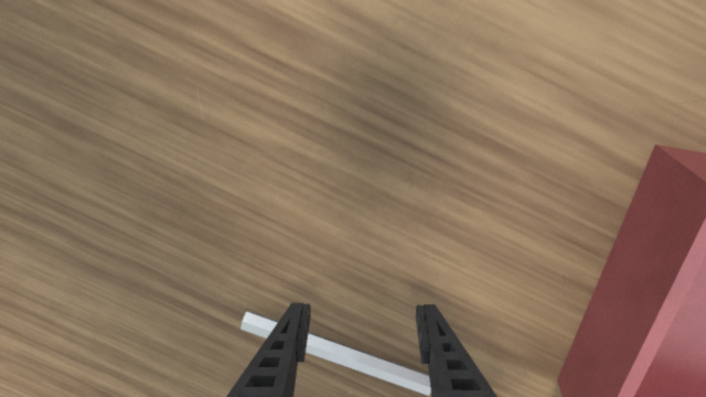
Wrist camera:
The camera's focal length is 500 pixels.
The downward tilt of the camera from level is 65 degrees.
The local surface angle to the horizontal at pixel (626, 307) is 90 degrees.
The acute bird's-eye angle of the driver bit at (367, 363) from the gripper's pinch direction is 17 degrees.
